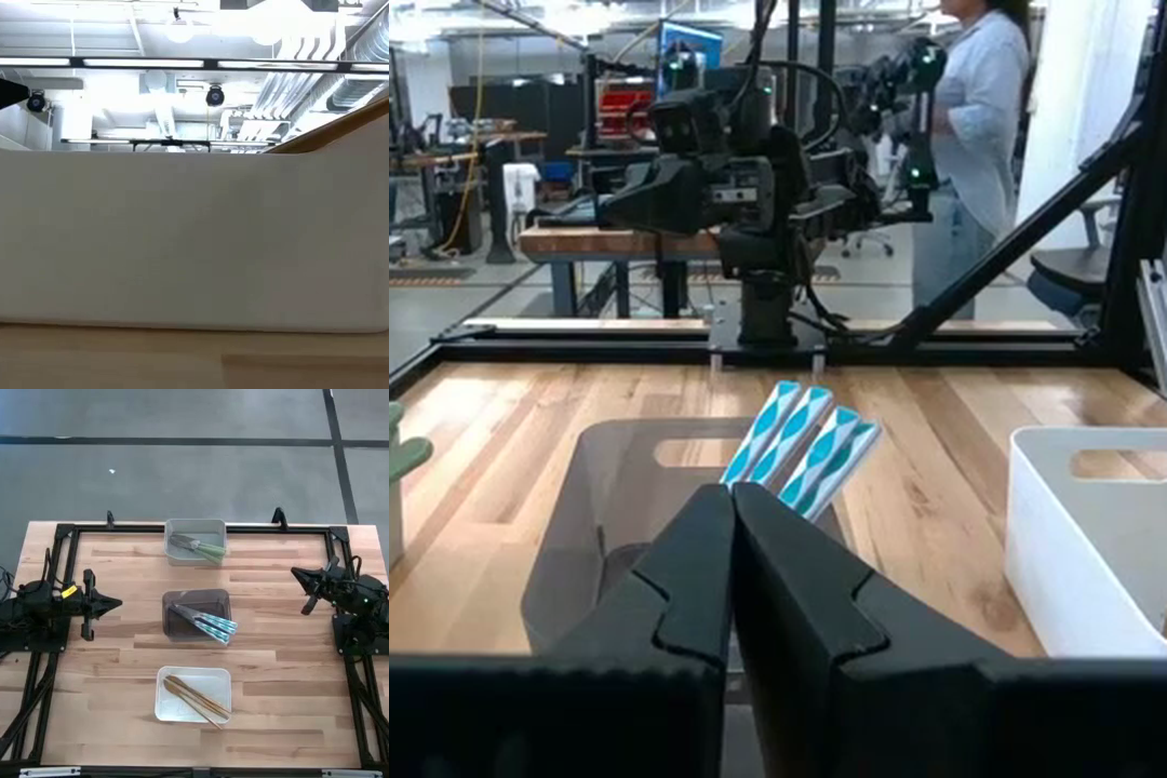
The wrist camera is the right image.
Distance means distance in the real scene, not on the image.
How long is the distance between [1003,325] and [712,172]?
1.375 feet

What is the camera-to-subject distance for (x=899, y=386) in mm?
706

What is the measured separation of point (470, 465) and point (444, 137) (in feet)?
16.20

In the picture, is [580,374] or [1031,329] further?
[1031,329]

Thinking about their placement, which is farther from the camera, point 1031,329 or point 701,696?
point 1031,329

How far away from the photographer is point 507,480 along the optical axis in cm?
49.5

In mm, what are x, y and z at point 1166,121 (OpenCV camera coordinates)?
(346, -242, 690)

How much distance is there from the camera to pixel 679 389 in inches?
26.67

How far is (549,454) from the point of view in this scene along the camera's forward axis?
1.773 feet

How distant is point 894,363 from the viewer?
76.1 centimetres

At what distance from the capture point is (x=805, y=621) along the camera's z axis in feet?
0.22

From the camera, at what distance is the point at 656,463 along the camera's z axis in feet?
1.38

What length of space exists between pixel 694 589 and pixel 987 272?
2.342ft

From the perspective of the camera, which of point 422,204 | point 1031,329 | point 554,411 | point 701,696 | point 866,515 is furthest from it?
point 422,204

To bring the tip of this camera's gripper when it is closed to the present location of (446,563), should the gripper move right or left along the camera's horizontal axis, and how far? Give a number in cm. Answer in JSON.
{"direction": "left", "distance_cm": 19.5}

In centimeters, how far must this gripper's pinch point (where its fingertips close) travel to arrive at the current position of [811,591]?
4.0

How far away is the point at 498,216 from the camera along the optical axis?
4.81 m

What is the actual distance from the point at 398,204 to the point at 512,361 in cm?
521.9

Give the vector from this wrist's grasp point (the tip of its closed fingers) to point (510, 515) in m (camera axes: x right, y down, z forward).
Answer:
(-0.175, 0.066, 0.344)

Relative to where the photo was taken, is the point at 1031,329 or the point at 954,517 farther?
the point at 1031,329

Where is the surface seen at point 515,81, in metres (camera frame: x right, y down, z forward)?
(-1.750, -2.062, 4.469)

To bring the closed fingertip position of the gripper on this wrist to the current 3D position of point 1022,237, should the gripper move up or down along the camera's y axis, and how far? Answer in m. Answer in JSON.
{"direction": "up", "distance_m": 0.169}

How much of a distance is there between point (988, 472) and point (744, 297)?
1.040ft

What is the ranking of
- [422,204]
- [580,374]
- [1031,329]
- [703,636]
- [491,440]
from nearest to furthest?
[703,636]
[491,440]
[580,374]
[1031,329]
[422,204]

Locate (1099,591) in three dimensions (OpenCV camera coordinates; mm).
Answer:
(125, 80, 296)

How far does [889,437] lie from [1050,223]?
0.962 ft

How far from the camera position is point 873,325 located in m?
0.81
